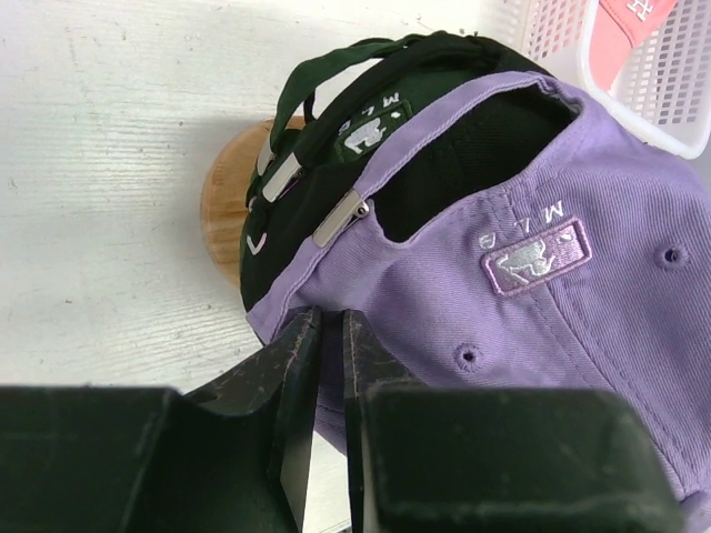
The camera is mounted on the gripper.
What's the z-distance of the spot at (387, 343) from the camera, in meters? Roughly 0.146m from the viewpoint.
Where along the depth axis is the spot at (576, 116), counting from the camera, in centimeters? 14.4cm or so.
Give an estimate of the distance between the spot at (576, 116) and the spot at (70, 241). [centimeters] Around 30.3cm.
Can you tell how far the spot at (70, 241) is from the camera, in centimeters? The spot at (70, 241) sits about 29.2cm away.
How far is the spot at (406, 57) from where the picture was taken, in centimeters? Roughly 16.9cm.
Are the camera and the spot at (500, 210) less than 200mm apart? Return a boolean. True
